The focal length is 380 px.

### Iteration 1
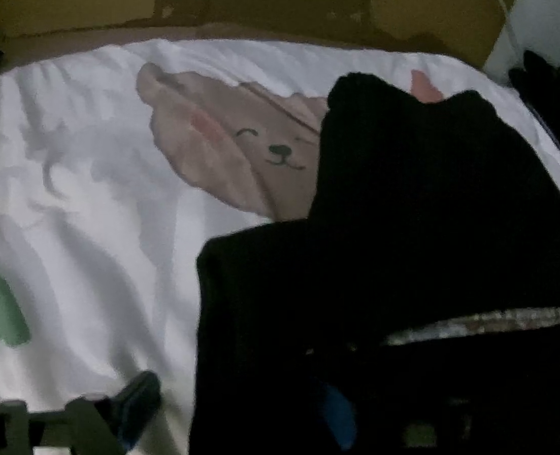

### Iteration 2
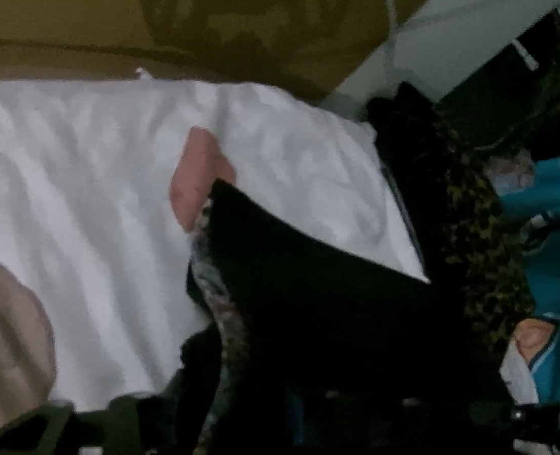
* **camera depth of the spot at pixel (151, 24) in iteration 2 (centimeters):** 27.8
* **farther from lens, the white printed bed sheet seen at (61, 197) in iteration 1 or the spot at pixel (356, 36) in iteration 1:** spot at pixel (356, 36) in iteration 1
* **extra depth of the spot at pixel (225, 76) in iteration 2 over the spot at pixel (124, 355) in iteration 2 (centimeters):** 19.9
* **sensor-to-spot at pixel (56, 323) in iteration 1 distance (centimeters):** 15.0
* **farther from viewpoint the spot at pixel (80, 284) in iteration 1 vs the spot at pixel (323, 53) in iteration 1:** spot at pixel (323, 53) in iteration 1
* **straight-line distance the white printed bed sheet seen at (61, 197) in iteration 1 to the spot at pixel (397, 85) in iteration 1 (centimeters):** 35.7
